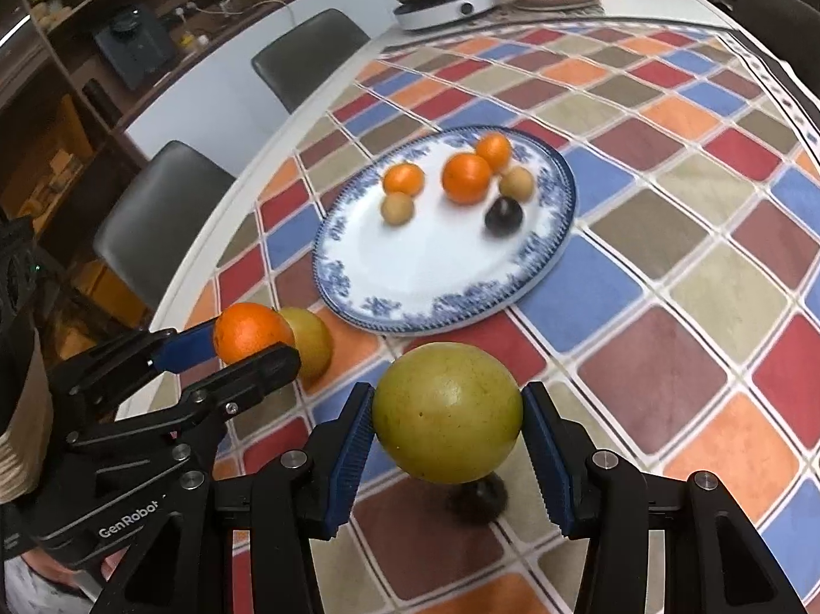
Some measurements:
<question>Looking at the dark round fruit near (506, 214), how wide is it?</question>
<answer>It's about 0.024m across.</answer>
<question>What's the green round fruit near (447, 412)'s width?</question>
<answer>I'd put it at 0.045m.</answer>
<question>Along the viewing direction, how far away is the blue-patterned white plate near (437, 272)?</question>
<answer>The depth is 0.250m.</answer>
